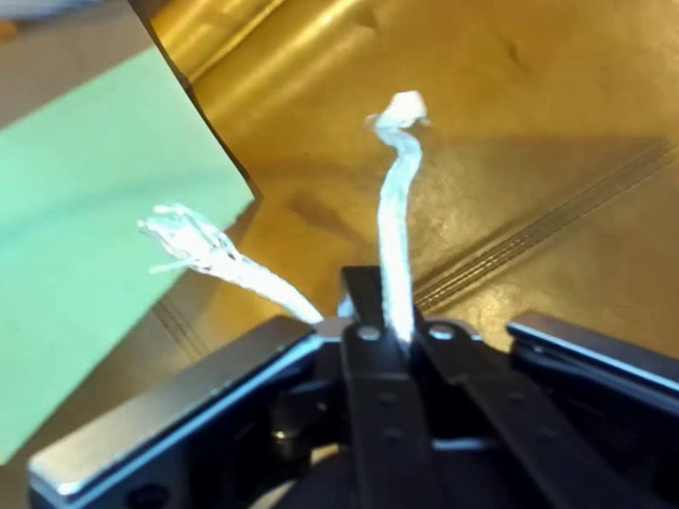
If I'm looking through this camera, how far away is point (180, 460)? -> That's 9.5 centimetres.
If I'm looking through this camera, how far away is point (341, 103)? -> That's 39.0 centimetres.
If I'm looking through this camera, how far away is point (85, 465)? -> That's 8.6 centimetres.
If I'm looking through this camera, how far away is point (577, 270)? -> That's 42.1 centimetres.
